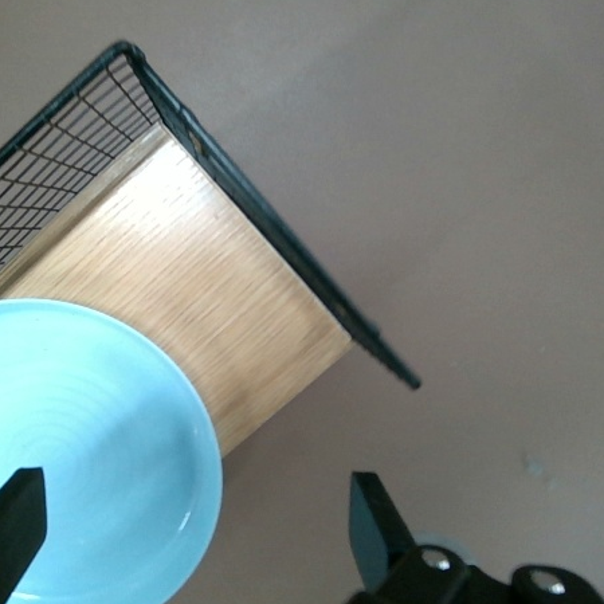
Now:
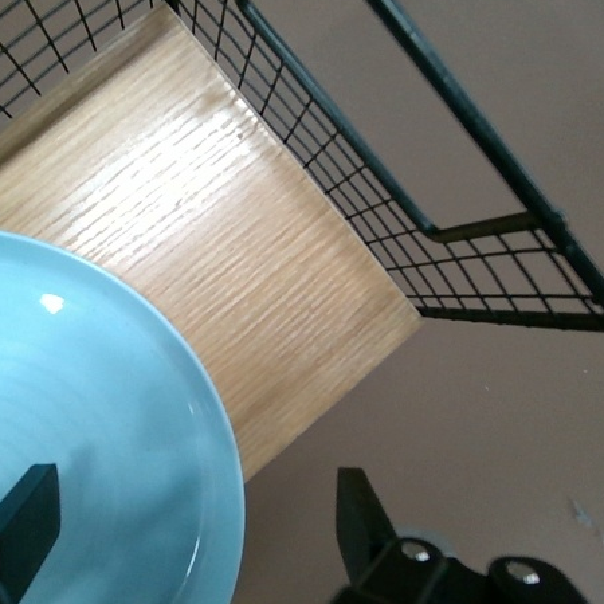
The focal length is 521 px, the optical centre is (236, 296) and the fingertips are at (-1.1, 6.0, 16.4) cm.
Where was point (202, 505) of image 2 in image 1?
[196, 470]
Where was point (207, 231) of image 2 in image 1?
[196, 285]
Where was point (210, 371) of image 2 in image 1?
[199, 381]
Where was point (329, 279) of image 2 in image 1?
[283, 316]
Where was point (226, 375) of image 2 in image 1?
[212, 382]
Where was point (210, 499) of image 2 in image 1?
[199, 466]
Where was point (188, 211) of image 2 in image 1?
[183, 270]
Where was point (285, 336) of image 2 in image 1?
[252, 356]
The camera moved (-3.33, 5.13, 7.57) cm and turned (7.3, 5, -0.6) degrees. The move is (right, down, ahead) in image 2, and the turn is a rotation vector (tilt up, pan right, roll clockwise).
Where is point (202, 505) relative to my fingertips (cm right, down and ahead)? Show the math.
Match in image 1: (196, 470)
Lens distortion: small
Corrected for the turn = (196, 470) rotated by (-7.3, -5, 0.6) degrees = (144, 549)
Shift in x = 144 − 202 = -58 px
Pixels from centre = 144 − 236 = -92 px
Depth = (focal length × move right − pixels from centre × move ahead) ÷ shift = (521 × (-3.33) − (-92) × 7.57) ÷ (-58) = (-1734.93 − (-696.44)) ÷ (-58) = -1038.49 ÷ (-58) = 17.9 cm
Right of the camera = (x − centre x) × depth ÷ focal length = (202 − 236) × 17.9 ÷ 521 = -1.2 cm
Down from the camera = (y − centre y) × depth ÷ focal length = (505 − 296) × 17.9 ÷ 521 = 7.2 cm
Offset = (right, down, depth) − fingertips = (-1.2, 7.2, 17.9) − (-1.1, 6.0, 16.4) = (-0.1, 1.2, 1.5) cm
Between the fingers? maybe
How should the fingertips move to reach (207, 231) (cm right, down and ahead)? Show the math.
Match in image 1: (196, 285)
Lens distortion: small
Corrected for the turn = (196, 285) rotated by (-7.3, -5, 0.6) degrees = (149, 351)
Shift in y = 351 − 231 = 120 px
Pixels from centre = 351 − 296 = 55 px
Depth = (focal length × move down − pixels from centre × move ahead) ÷ shift = (521 × 5.13 − 55 × 7.57) ÷ 120 = (2672.73 − 416.35) ÷ 120 = 2256.38 ÷ 120 = 18.8 cm
Right of the camera = (x − centre x) × depth ÷ focal length = (207 − 236) × 18.8 ÷ 521 = -1.0 cm
Down from the camera = (y − centre y) × depth ÷ focal length = (231 − 296) × 18.8 ÷ 521 = -2.3 cm
Offset = (right, down, depth) − fingertips = (-1.0, -2.3, 18.8) − (-1.1, 6.0, 16.4) = (0.1, -8.3, 2.4) cm
Between the fingers? no
